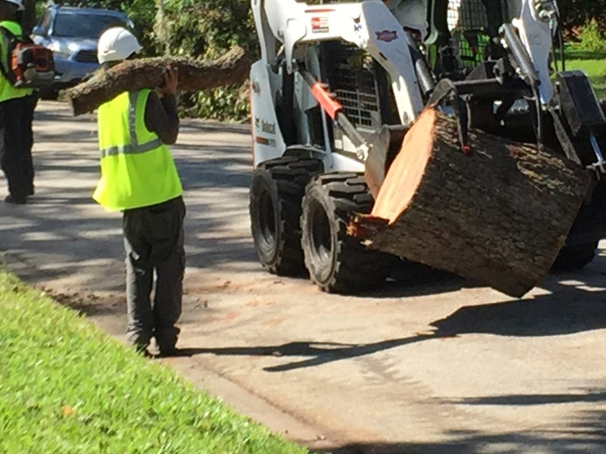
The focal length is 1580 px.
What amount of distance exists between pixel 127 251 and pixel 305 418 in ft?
6.71

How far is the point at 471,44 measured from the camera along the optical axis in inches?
486

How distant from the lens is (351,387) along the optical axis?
8816mm

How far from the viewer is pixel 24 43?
15.4 meters

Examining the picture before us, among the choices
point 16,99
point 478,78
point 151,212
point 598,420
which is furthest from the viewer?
point 16,99

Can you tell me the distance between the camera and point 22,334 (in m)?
8.66

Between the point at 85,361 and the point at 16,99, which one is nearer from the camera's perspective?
the point at 85,361

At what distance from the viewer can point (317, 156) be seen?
12517 mm

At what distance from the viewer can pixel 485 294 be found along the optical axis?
11042 millimetres

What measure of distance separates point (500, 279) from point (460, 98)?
1.20 m

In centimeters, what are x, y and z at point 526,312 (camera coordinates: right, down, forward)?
(148, 56, 1048)

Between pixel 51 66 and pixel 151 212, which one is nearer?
pixel 151 212

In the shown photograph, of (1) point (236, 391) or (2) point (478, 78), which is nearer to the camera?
(1) point (236, 391)

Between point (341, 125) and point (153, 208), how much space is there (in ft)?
8.18

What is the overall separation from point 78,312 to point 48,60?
533cm

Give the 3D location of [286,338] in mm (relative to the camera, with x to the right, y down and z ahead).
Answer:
(-105, 706, 10109)

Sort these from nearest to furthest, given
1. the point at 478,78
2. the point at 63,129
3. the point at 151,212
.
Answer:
the point at 151,212, the point at 478,78, the point at 63,129

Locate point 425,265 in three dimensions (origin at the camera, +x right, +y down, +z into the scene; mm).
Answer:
(849, 270, 10980)

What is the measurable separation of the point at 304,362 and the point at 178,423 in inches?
94.6

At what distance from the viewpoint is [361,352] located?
9.57 metres

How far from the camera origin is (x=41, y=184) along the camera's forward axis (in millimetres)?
17190

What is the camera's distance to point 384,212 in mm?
10082

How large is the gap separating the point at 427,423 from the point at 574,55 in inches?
1132
